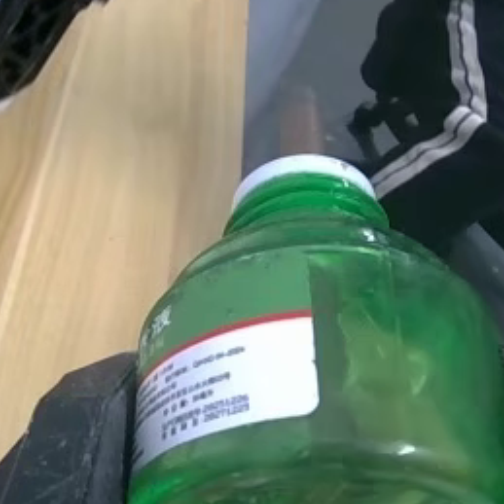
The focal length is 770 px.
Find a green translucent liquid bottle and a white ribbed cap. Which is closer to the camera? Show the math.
Green translucent liquid bottle: at (324, 444), depth ≈ 6.8 cm
White ribbed cap: at (298, 162), depth ≈ 10.6 cm
Compare the depths: 6.8 < 10.6
Answer: green translucent liquid bottle
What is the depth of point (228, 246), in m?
0.09
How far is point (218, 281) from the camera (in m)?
0.08
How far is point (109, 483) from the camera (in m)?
0.07
